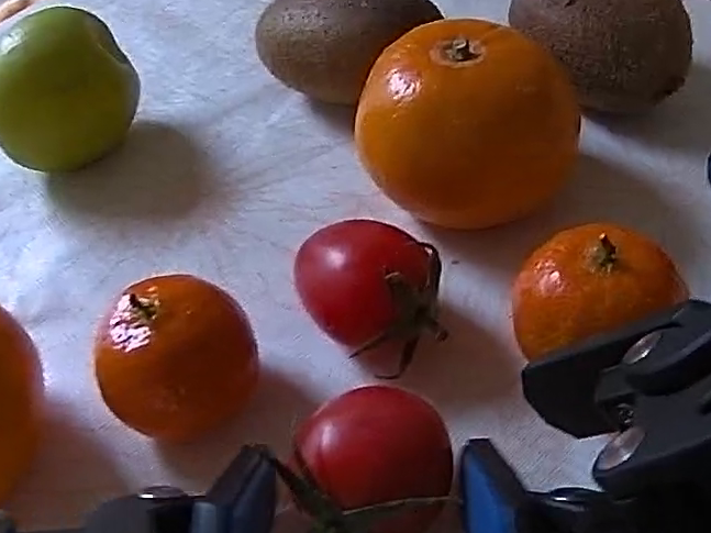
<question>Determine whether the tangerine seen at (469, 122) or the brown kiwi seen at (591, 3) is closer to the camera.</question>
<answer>The tangerine</answer>
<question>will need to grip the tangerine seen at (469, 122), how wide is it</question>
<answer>2.2 in</answer>
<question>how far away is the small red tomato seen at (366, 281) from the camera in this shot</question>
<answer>7.0 in</answer>
